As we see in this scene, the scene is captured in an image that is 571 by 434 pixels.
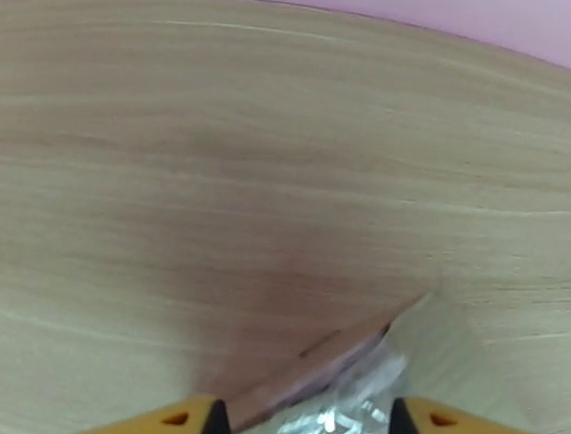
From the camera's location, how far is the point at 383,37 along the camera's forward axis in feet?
1.420

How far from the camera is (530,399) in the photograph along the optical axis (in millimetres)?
327

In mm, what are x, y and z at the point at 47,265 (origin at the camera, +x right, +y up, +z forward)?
(-184, -40, 313)

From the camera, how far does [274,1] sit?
43.6 cm

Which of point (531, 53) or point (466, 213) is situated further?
point (531, 53)

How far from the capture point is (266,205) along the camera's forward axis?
0.355 metres

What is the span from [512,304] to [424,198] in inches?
4.86

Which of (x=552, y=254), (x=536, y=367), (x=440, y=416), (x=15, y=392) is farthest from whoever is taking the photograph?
(x=552, y=254)

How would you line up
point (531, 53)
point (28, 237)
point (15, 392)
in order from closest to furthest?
1. point (15, 392)
2. point (28, 237)
3. point (531, 53)

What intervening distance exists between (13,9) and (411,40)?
1.445 feet

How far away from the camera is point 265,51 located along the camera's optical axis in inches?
15.97

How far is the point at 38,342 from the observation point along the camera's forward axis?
0.292 m

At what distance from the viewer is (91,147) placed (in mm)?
350

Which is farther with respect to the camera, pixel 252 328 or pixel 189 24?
pixel 189 24

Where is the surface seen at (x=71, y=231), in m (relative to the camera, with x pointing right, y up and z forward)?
(-0.166, -0.013, 0.325)

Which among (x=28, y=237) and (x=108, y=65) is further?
(x=108, y=65)

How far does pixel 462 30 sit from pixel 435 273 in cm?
28.2

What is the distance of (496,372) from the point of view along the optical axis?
0.333m

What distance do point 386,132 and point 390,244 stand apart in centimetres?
10.2

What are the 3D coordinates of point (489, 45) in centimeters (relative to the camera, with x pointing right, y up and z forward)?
(23.4, 19.4, 45.7)

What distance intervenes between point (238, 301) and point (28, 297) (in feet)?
0.542

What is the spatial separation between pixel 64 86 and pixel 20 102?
0.154 ft

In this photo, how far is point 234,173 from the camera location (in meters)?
0.360
